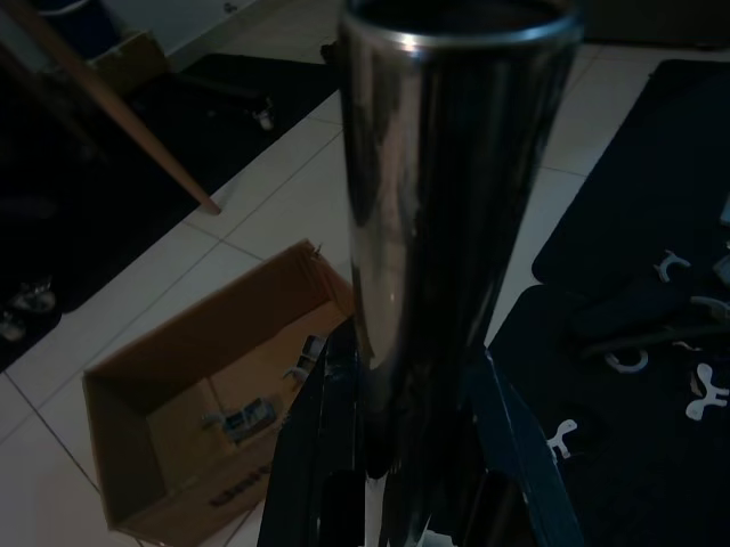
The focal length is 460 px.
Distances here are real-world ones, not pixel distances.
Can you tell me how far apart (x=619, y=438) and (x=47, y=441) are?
944 millimetres

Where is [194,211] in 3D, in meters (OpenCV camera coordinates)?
(-0.445, -0.173, 1.147)

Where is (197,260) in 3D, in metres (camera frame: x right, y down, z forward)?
(-0.388, -0.042, 1.022)

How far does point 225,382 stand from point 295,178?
0.561 m

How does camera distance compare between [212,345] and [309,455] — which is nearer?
[309,455]

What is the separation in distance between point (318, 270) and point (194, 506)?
39.1cm

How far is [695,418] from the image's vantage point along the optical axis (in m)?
0.582

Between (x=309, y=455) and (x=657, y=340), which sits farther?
(x=657, y=340)

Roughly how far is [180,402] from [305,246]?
35.3cm

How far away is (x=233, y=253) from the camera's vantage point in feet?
3.309

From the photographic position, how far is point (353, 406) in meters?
0.069

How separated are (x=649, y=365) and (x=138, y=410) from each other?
0.815m

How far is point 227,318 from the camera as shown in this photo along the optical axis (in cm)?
76.6

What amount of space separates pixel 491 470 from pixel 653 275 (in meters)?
0.806

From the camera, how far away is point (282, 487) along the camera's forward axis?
62 millimetres

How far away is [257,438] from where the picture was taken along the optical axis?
55.6 centimetres

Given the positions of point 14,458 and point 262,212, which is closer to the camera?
point 14,458

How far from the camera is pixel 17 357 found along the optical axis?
958mm

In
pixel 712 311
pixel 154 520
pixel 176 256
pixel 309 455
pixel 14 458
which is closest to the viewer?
pixel 309 455

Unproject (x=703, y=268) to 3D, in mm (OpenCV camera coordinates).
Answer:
(535, -18, 716)

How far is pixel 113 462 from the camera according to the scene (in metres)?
0.611

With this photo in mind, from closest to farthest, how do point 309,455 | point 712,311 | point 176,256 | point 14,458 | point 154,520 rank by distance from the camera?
point 309,455 < point 154,520 < point 712,311 < point 14,458 < point 176,256

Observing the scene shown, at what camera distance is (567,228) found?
0.838 metres
